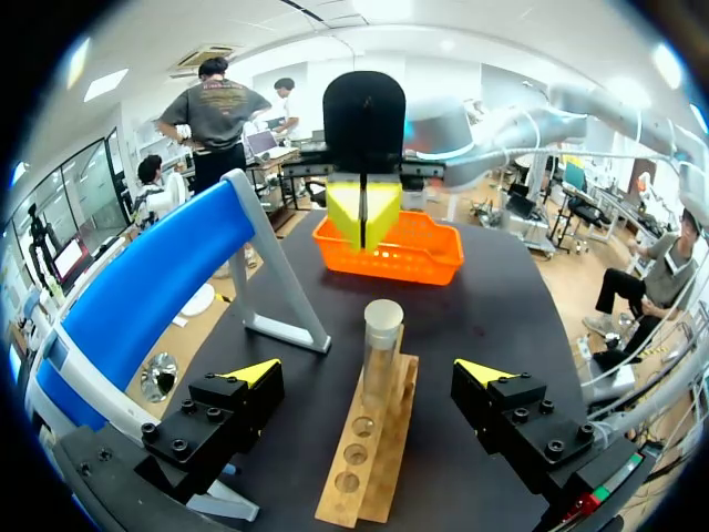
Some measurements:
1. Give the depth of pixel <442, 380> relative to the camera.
roughly 31.0 cm
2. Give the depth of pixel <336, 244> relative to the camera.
roughly 44.4 cm
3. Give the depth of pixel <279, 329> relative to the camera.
roughly 36.8 cm
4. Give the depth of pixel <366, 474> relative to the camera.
roughly 15.4 cm
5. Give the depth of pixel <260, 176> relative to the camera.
roughly 250.5 cm
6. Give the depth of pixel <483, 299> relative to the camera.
roughly 43.1 cm
